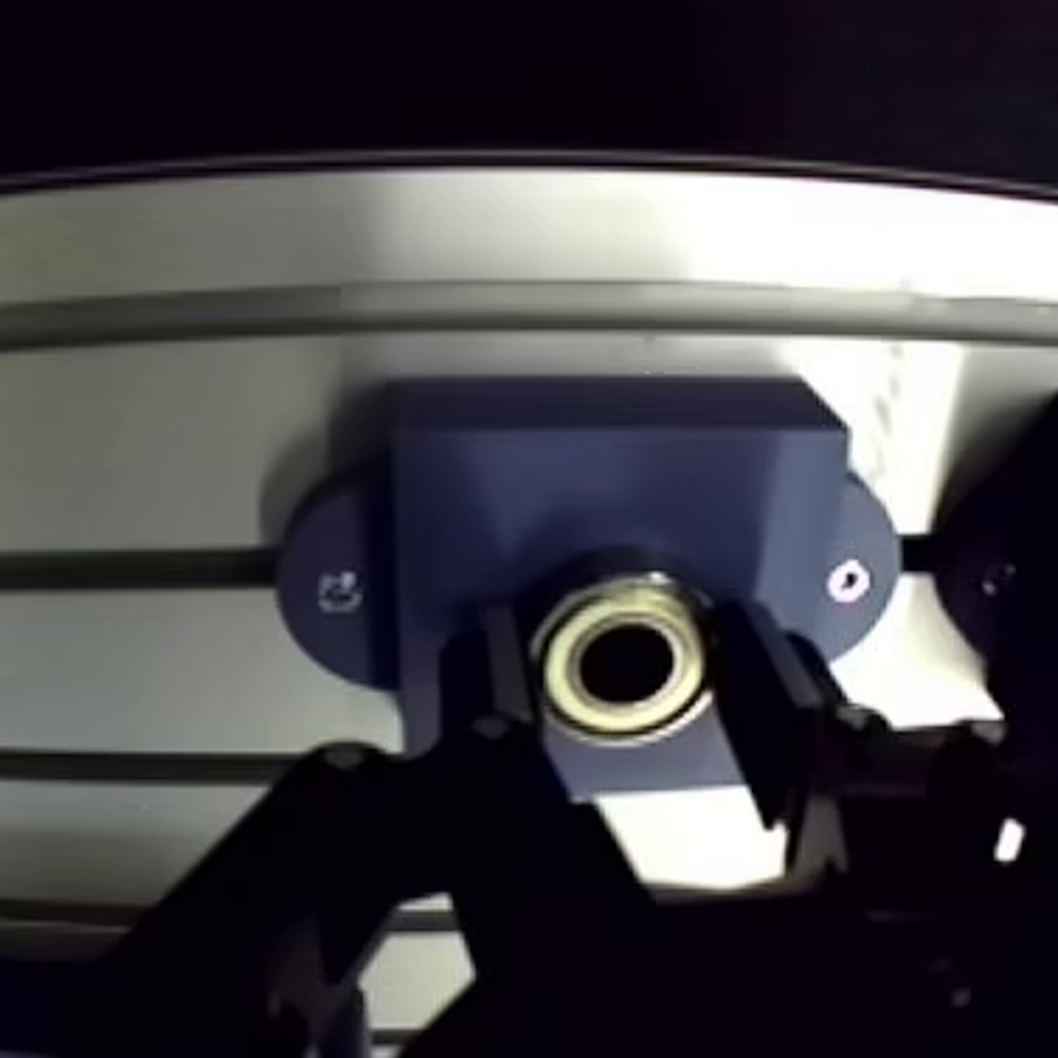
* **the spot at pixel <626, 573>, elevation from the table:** 32 millimetres
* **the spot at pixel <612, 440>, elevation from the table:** 24 millimetres
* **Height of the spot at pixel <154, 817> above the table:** 0 millimetres
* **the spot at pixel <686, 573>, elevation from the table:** 28 millimetres
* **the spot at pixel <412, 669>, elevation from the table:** 25 millimetres
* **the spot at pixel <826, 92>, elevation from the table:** 0 millimetres
